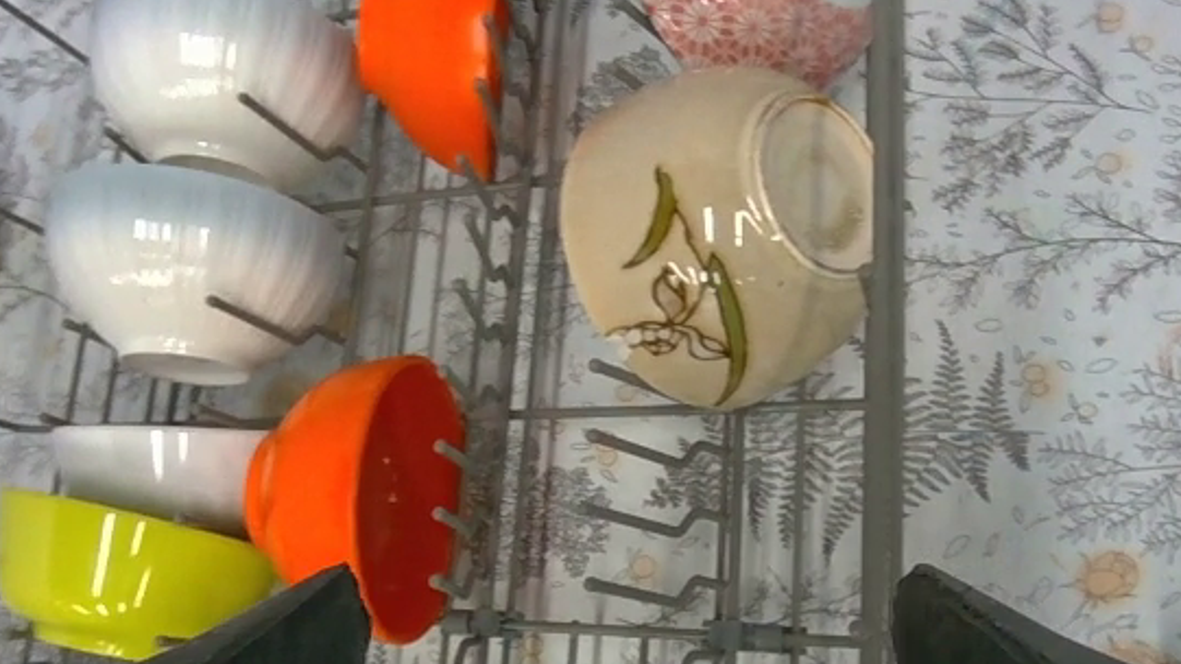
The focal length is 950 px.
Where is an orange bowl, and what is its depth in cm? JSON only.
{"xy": [348, 483], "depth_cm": 31.6}
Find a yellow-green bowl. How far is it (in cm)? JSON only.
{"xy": [116, 579], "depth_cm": 34.1}
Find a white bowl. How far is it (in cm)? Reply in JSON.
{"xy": [169, 236], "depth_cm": 35.8}
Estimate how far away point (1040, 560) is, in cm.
36.1
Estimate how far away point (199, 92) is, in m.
0.382
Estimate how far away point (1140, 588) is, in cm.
34.8
